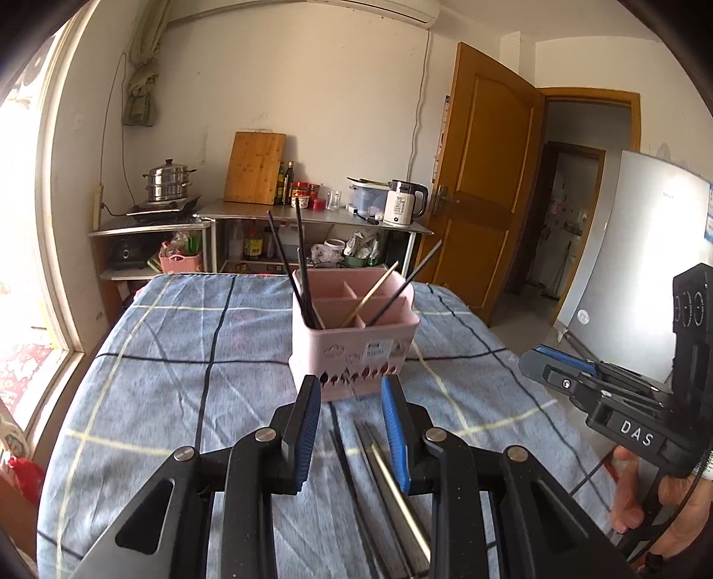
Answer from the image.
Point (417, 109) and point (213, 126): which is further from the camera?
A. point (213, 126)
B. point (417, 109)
B
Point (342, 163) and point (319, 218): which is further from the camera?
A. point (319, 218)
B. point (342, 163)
B
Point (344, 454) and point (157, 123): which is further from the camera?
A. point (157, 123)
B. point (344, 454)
A
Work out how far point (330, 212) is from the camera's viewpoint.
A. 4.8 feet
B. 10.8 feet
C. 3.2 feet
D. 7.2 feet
A
